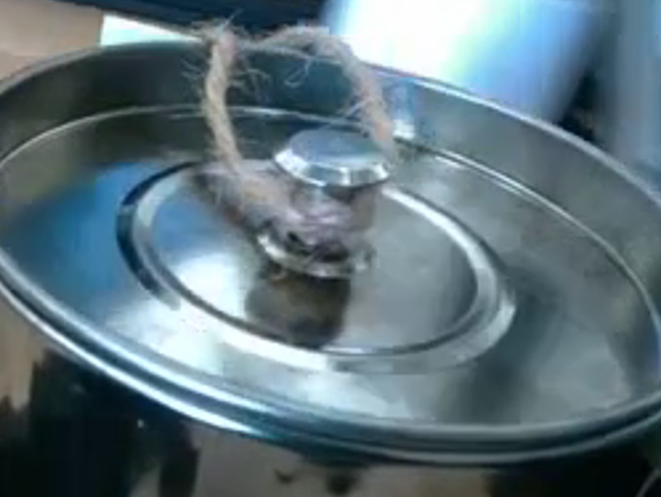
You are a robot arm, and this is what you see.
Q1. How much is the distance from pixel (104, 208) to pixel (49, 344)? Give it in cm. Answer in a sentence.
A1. I'd say 2.7 cm.

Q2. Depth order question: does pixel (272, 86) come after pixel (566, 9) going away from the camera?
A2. No

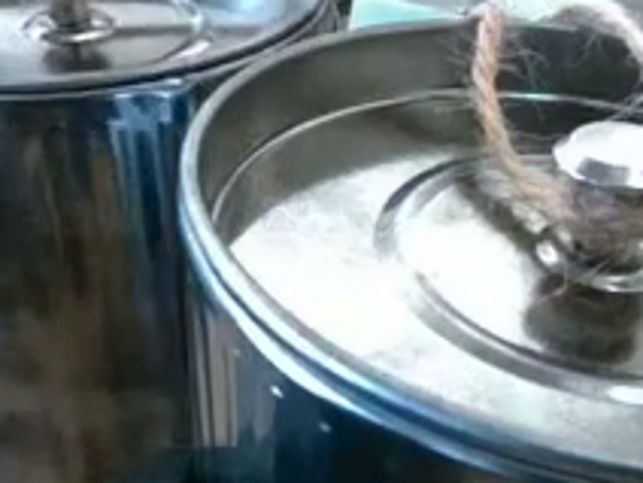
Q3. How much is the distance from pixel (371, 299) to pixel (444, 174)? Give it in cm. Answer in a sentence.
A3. I'd say 2.2 cm.

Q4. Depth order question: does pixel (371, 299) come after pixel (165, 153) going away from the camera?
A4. No

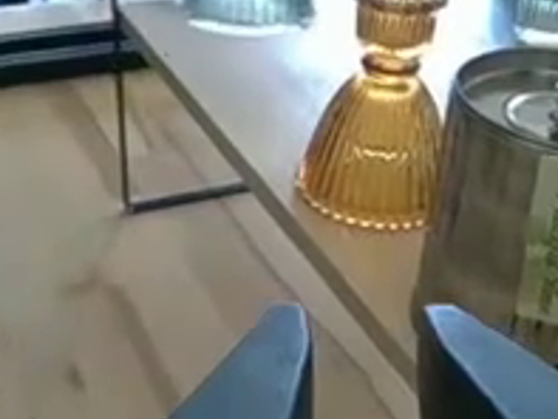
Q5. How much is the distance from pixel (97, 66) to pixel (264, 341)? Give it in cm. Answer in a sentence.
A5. I'd say 75.7 cm.

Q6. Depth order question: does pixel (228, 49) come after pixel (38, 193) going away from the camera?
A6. No

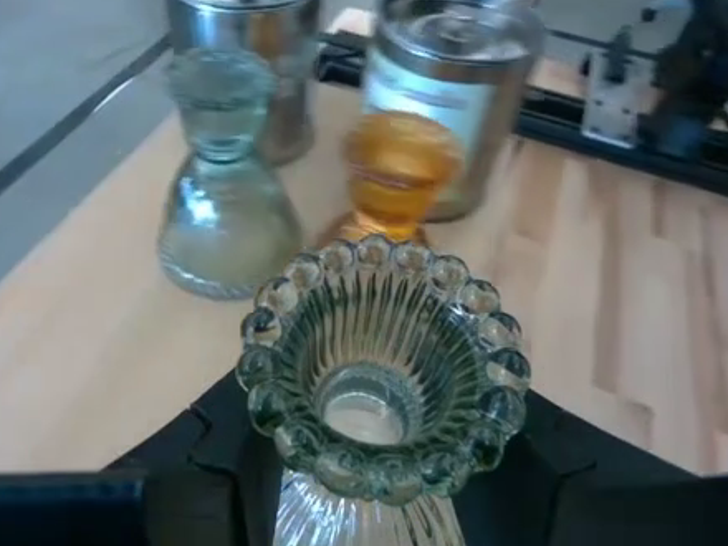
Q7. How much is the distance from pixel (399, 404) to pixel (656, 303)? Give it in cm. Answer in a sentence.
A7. I'd say 44.2 cm.

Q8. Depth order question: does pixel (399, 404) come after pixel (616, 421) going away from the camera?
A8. No

